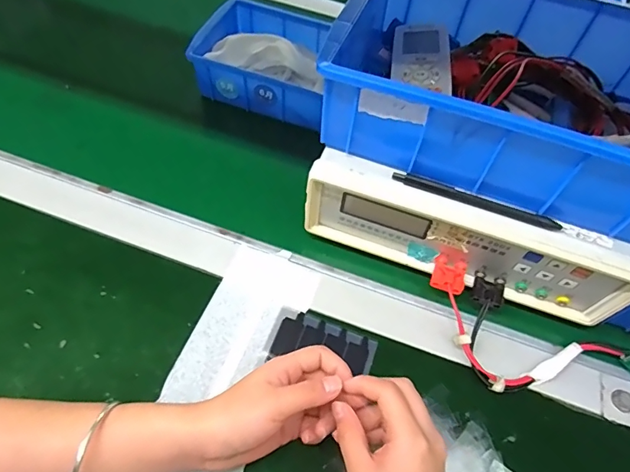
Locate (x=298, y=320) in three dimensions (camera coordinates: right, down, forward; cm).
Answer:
(-1.5, 7.8, 40.3)

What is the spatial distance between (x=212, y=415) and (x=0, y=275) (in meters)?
0.260

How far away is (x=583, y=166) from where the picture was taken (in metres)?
0.305

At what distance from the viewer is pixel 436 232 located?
38.2 centimetres

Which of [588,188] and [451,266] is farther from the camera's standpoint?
[451,266]

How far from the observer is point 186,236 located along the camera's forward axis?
44.1cm

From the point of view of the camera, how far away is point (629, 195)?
311mm

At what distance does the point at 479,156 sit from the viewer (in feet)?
1.096

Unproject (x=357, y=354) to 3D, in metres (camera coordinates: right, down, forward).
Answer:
(0.038, 0.106, 0.389)

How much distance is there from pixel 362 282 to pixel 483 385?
5.58 inches

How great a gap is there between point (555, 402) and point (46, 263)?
1.585 feet

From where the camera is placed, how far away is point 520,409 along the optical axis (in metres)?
0.373

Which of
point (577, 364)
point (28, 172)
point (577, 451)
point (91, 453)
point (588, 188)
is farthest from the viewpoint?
point (28, 172)

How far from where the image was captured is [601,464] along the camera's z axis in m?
0.352

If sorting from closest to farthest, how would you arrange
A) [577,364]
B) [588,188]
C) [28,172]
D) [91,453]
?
1. [91,453]
2. [588,188]
3. [577,364]
4. [28,172]

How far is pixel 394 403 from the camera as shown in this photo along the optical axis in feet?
0.950

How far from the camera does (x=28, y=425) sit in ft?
0.960

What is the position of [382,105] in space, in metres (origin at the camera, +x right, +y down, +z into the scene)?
(0.051, -0.099, 0.328)

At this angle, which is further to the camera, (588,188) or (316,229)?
(316,229)

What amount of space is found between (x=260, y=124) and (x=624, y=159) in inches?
15.16

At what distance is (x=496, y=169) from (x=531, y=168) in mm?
25

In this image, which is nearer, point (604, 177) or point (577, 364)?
point (604, 177)

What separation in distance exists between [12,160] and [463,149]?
1.547 feet
